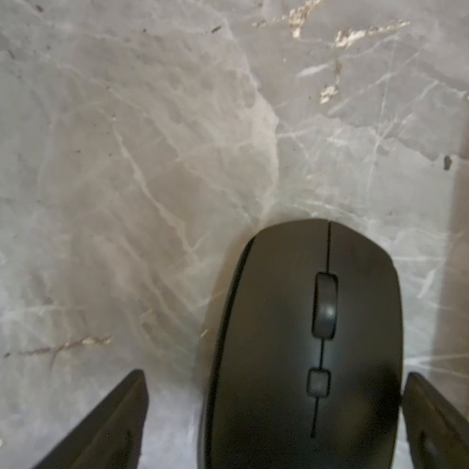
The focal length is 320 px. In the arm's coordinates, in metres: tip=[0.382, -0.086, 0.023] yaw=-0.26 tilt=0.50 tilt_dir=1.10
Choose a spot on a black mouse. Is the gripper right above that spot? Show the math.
Black mouse: pixel (303, 357)
Going straight down, the gripper lands at: (268, 389)
Gap right in the picture ~ 0.009 m
Gap up in the picture ~ 0.013 m
Picture right, in the arm's axes = (cos(yaw), sin(yaw)) = (cos(-0.26), sin(-0.26)) = (0.966, -0.257)
Picture up, in the arm's axes = (-sin(yaw), cos(yaw)) = (0.257, 0.966)
Move = gap right * picture right + gap up * picture up = 0.009 * (0.966, -0.257) + 0.013 * (0.257, 0.966) = (0.012, 0.010) m
New position = tip + move = (0.382, -0.086) + (0.012, 0.010) = (0.394, -0.076) m
Length of the move = sqrt(0.012**2 + 0.010**2) = 0.016 m
Lined up (within 0.02 m)? 0.016 < 0.02, so yes
